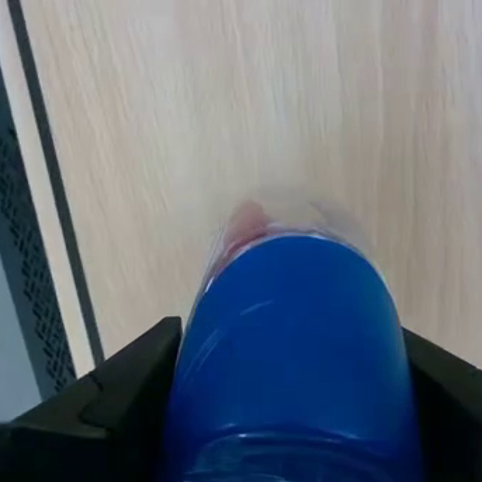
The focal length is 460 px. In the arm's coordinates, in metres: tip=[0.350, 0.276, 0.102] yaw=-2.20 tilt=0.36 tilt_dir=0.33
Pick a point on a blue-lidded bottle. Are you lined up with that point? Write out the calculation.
Blue-lidded bottle: pixel (287, 368)
Going straight down, the gripper lands at: (264, 336)
Error right in the picture ~ 0.011 m
Error up in the picture ~ 0.008 m, after correcting for the viewing angle (in raw pixels, the point is below the landing spot)
Picture right, in the arm's axes = (cos(yaw), sin(yaw)) = (cos(-2.20), sin(-2.20)) = (-0.589, -0.808)
Picture up, in the arm's axes = (-sin(yaw), cos(yaw)) = (0.808, -0.589)
Move = error right * picture right + error up * picture up = 0.011 * (-0.589, -0.808) + 0.008 * (0.808, -0.589) = (0.000, -0.014) m
Target = tip + move = (0.350, 0.276) + (0.000, -0.014) = (0.350, 0.262) m
Distance to move = sqrt(0.000**2 + (-0.014)**2) = 0.014 m
Lined up (within 0.02 m)? 0.014 < 0.02, so yes
